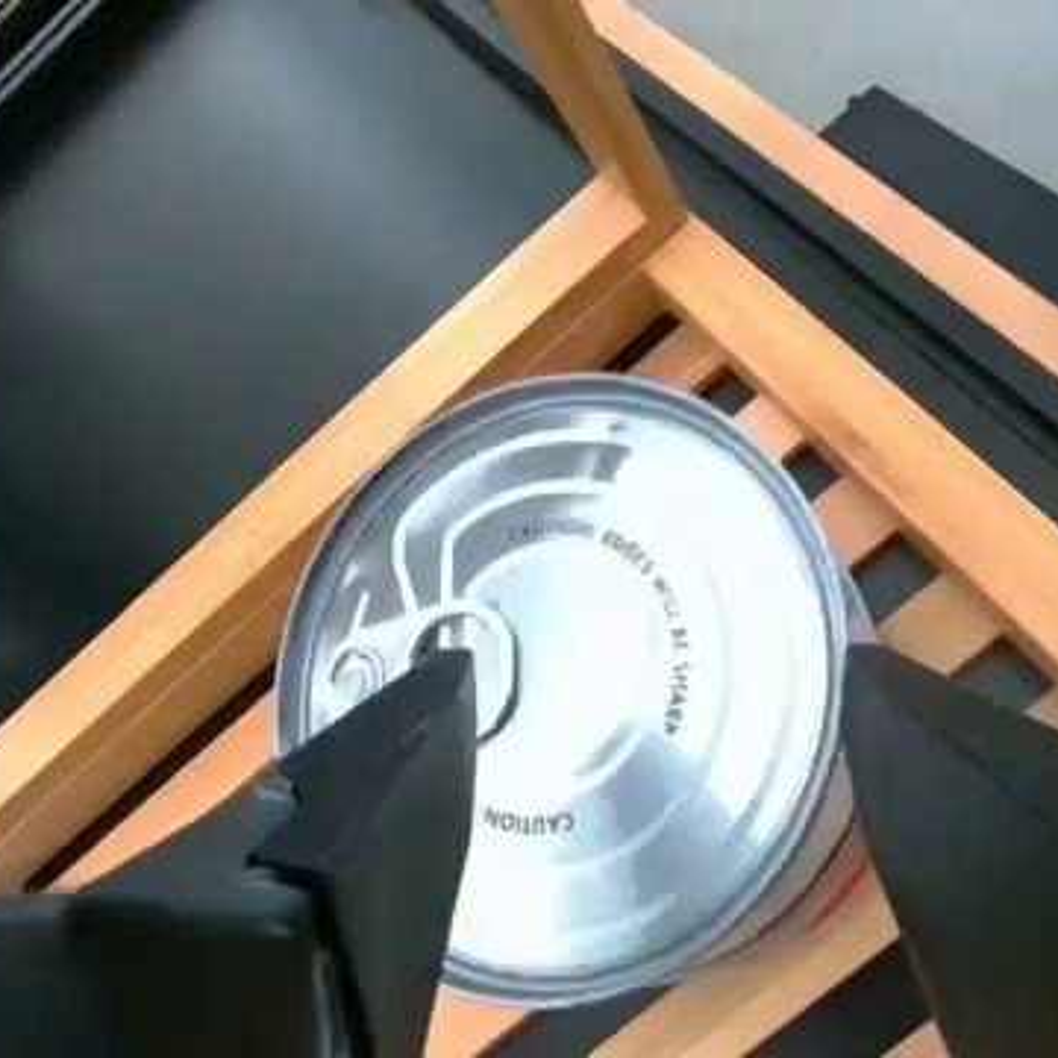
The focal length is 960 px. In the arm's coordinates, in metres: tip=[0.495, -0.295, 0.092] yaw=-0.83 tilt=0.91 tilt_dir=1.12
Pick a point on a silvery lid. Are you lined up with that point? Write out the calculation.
Silvery lid: at (601, 662)
Spot straight below the gripper: (689, 722)
Gap right in the picture ≈ -0.012 m
Gap up in the picture ≈ 0.010 m
Picture right, in the arm's axes = (cos(yaw), sin(yaw)) = (cos(-0.83), sin(-0.83)) = (0.675, -0.738)
Picture up, in the arm's axes = (-sin(yaw), cos(yaw)) = (0.738, 0.675)
Move = gap right × picture right + gap up × picture up = -0.012 × (0.675, -0.738) + 0.010 × (0.738, 0.675) = (-0.001, 0.016) m
Target = tip + move = (0.495, -0.295) + (-0.001, 0.016) = (0.494, -0.279) m
Length of the move = √((-0.001)² + 0.016²) = 0.016 m
Lined up (within 0.02 m)? 0.016 < 0.02, so yes
